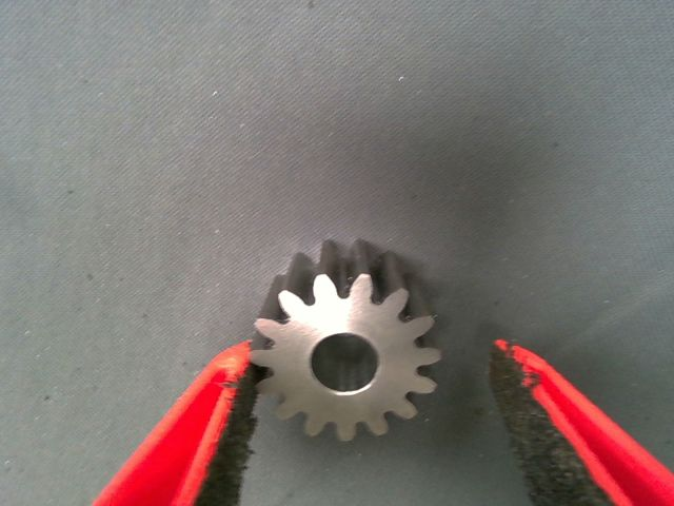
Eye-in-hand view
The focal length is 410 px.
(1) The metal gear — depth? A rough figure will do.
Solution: 9 cm.
